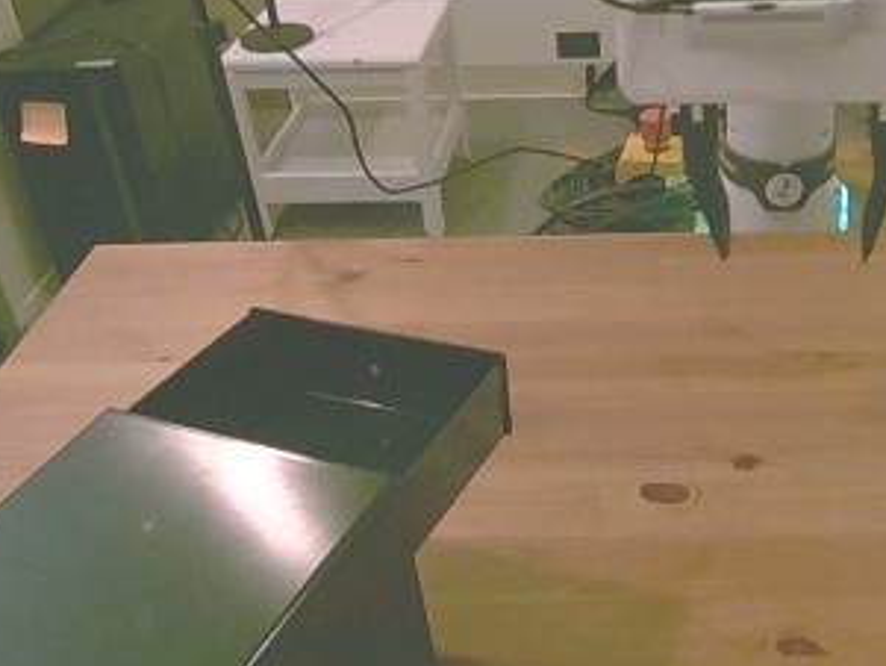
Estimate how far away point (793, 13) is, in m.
0.63
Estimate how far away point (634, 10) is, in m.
0.65
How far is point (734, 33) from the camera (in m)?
0.65
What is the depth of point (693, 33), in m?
0.65
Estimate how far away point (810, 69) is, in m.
0.64
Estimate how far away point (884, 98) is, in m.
0.64
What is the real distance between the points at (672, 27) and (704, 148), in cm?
7.3
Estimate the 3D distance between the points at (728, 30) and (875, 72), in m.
0.09
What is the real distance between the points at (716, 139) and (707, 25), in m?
0.07
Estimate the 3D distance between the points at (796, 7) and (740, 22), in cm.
3.2
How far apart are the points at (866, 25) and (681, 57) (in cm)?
10.5
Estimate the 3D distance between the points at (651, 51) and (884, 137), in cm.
14.0
